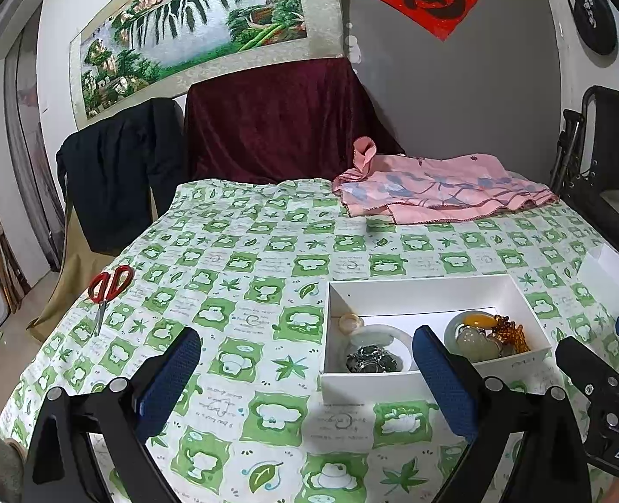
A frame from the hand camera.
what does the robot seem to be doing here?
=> sorting jewelry in a box
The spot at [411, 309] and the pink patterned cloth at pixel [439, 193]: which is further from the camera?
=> The pink patterned cloth at pixel [439, 193].
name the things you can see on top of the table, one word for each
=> scissors, box, jewelry, cloth, tablecloth
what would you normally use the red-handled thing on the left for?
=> cutting things
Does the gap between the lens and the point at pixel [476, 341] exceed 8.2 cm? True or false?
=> True.
